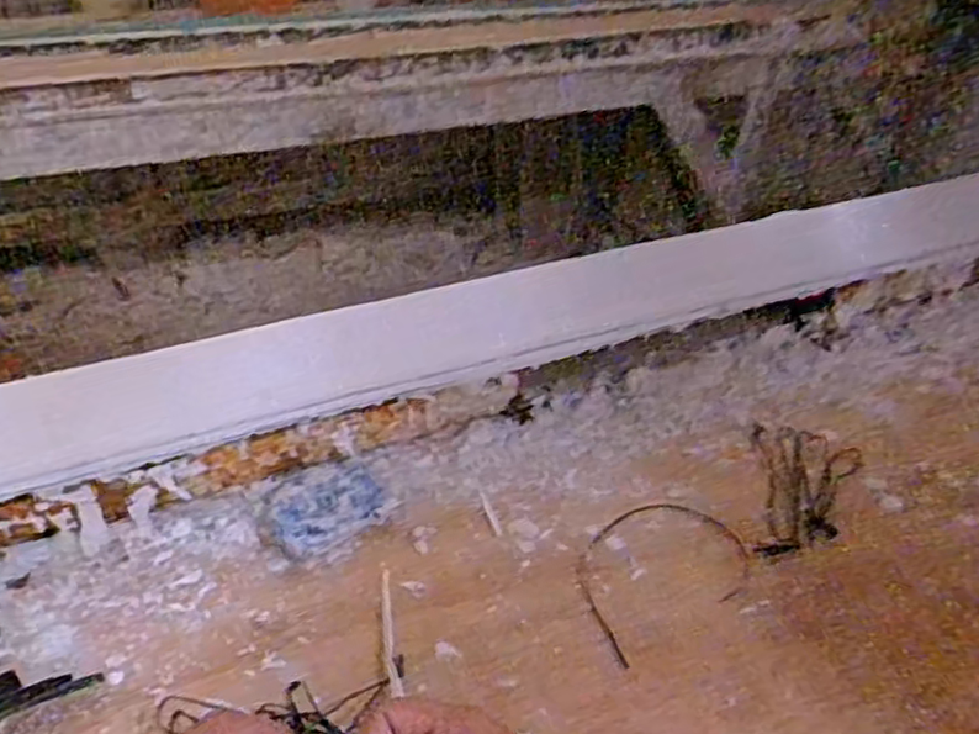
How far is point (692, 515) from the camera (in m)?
0.573
